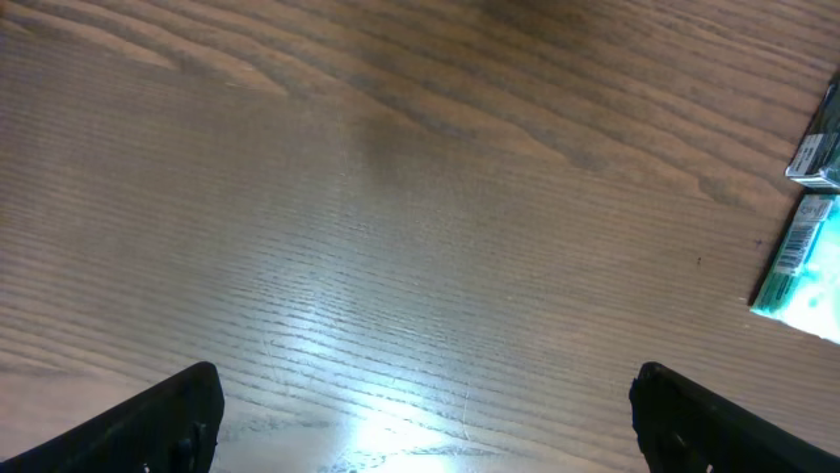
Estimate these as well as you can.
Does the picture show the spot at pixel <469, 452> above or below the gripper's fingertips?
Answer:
In the picture, the spot at pixel <469, 452> is below the gripper's fingertips.
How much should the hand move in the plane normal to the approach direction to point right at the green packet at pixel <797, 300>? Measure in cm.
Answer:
Move the gripper 20.8 centimeters to the right and 6.2 centimeters down.
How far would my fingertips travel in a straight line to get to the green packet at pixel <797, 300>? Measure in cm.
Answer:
Looks like 25.0 centimeters.
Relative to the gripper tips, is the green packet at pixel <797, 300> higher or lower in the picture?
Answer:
The green packet at pixel <797, 300> is higher in the picture.
